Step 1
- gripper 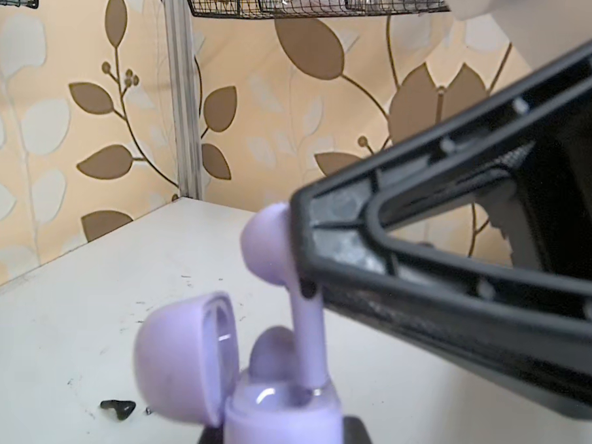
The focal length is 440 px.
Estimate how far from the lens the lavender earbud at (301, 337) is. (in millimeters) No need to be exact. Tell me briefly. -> Maybe 80 millimeters.
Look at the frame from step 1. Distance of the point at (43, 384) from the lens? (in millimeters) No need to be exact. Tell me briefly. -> The depth is 410 millimeters.
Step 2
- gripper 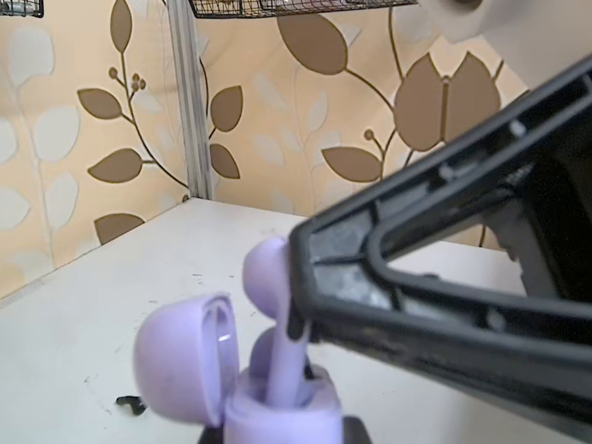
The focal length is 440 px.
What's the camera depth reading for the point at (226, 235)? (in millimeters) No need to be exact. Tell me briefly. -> 698 millimeters from the camera.
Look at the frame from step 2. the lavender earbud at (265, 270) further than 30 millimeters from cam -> Yes
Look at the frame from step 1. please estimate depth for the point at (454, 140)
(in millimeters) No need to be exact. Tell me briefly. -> It's 84 millimeters away.
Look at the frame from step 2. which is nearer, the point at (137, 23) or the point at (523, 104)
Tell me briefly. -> The point at (523, 104) is closer to the camera.
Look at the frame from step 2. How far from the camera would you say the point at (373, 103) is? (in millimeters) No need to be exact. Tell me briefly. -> 694 millimeters, roughly.
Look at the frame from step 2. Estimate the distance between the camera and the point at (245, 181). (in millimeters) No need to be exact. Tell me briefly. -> The depth is 870 millimeters.
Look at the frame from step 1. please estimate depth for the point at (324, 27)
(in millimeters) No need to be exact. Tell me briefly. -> Somewhere near 682 millimeters.
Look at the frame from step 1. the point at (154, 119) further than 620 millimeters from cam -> Yes
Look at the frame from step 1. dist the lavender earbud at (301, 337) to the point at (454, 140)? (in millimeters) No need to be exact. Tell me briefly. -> About 45 millimeters, straight-line.
